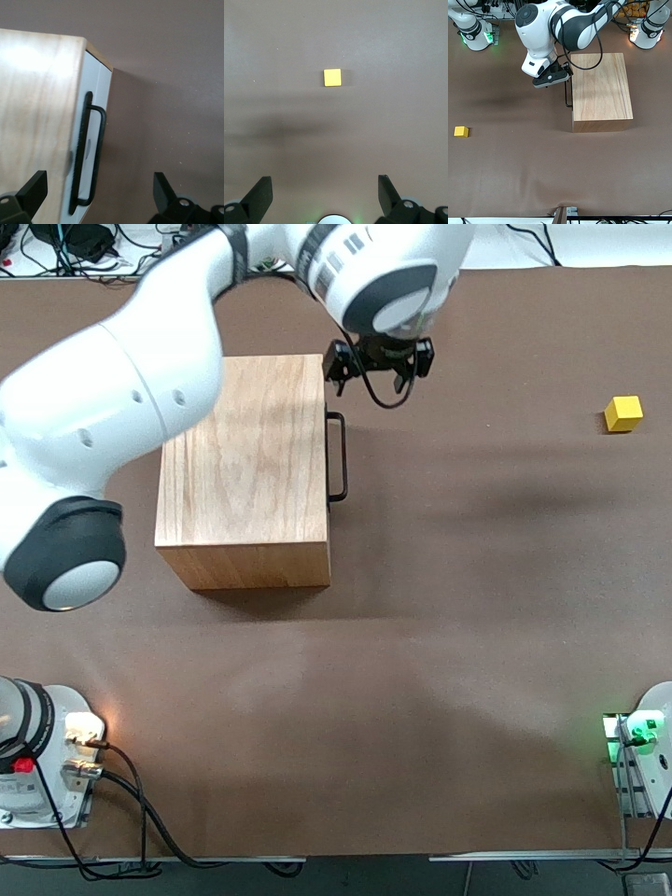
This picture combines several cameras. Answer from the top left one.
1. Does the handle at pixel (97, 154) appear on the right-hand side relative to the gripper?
No
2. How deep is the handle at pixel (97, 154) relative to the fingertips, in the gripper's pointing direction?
I'd say 113mm.
